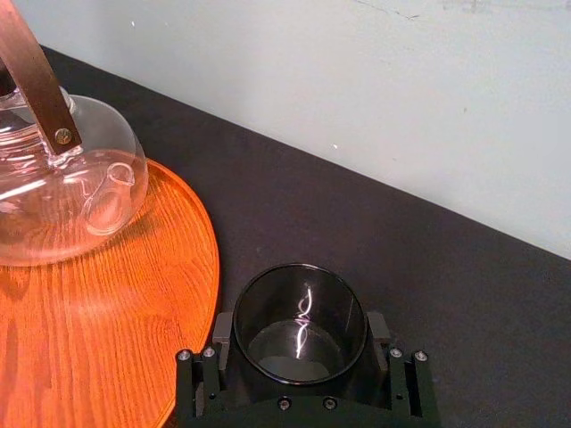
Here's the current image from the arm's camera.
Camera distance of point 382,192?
approx. 332 millimeters

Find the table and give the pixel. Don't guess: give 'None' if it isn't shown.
463,295

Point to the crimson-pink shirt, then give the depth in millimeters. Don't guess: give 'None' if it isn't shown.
None

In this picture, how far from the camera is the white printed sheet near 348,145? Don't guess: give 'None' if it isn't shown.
None

